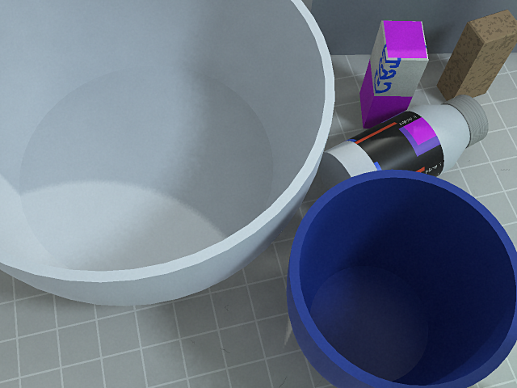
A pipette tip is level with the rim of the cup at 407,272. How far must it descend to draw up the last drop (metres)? 0.080m.
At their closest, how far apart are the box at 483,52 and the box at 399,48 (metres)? 0.030m.
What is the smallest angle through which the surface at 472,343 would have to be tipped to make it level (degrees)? 83°.
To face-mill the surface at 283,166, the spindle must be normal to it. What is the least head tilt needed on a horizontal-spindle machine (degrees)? 30°.
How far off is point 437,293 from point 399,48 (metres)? 0.131m.
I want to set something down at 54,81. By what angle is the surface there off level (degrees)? 59°.
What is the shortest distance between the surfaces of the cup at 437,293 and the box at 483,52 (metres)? 0.108m.
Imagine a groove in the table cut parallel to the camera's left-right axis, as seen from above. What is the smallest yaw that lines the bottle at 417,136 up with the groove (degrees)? 30°.
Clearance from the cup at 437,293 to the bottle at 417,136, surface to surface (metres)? 0.010m.
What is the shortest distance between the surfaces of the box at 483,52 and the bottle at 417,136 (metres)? 0.012m.
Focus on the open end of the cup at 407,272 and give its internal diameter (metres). 0.089m.
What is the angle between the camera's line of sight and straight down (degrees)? 27°.
